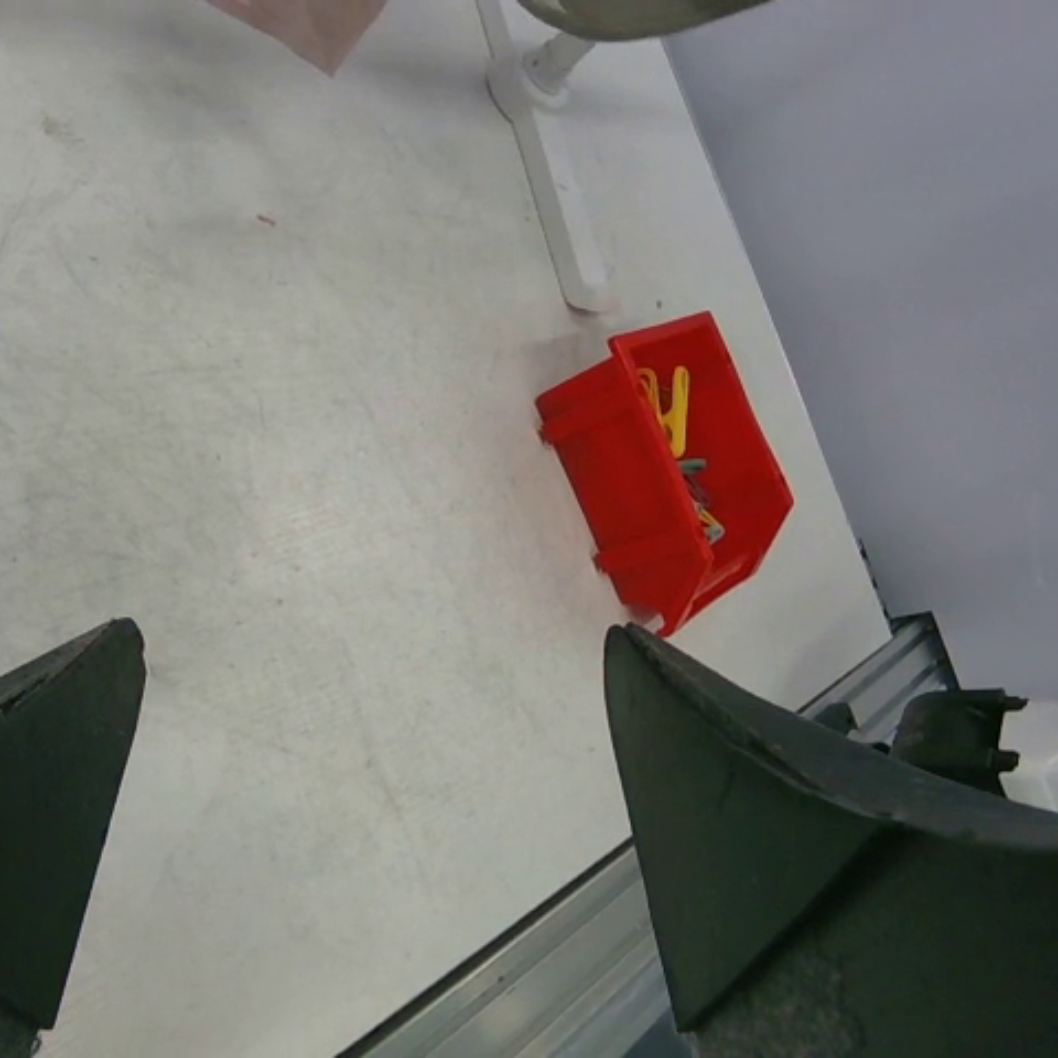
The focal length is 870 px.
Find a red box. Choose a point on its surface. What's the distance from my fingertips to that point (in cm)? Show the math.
Where the fingertips would meet: pixel (376, 638), depth ≈ 14.9 cm
Red box: pixel (666, 571), depth ≈ 51.9 cm
Ahead = object depth - fingertip depth = 51.9 - 14.9 = 37.0 cm
Right of the fingertips ≈ 16.1 cm
Down from the fingertips ≈ 0.3 cm
Distance = sqrt(ahead^2 + right^2 + down^2) = sqrt(37.0^2 + 16.1^2 + 0.3^2) = 40.4 cm
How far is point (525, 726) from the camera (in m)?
0.481
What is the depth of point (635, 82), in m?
0.755
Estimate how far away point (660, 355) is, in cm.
55.8
